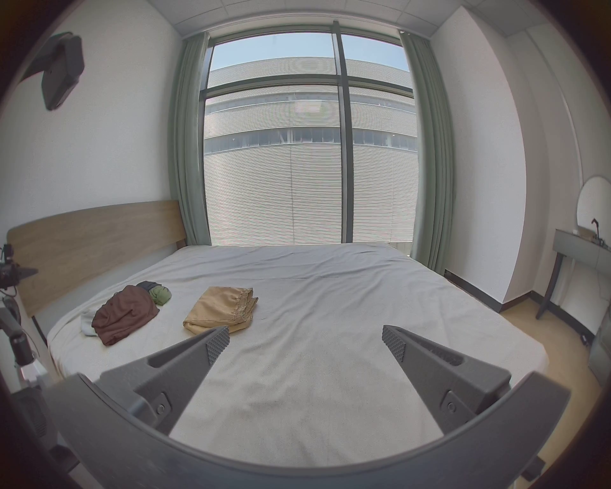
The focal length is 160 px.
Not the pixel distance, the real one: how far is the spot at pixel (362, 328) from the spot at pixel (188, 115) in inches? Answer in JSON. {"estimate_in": 80.9}
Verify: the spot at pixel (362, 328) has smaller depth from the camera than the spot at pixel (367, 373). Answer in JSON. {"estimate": false}
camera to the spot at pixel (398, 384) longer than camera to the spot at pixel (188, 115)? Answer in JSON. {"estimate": false}
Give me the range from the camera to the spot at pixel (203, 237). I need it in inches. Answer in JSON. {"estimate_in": 58.2}
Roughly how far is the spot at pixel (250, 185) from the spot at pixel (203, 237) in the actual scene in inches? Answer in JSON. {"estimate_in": 27.3}
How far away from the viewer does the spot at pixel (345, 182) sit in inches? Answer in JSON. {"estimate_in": 57.0}
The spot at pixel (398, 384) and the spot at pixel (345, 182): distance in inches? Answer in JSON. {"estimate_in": 58.3}
